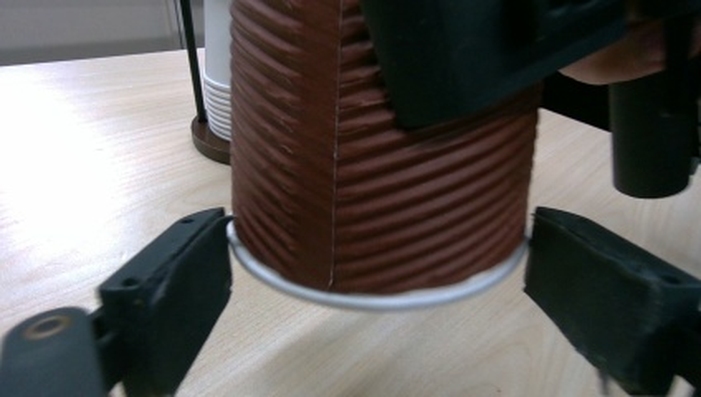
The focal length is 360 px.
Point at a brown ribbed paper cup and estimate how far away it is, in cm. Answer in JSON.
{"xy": [381, 207], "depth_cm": 6.9}
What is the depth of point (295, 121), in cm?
6.9
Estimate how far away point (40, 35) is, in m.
1.329
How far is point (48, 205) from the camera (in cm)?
21.9
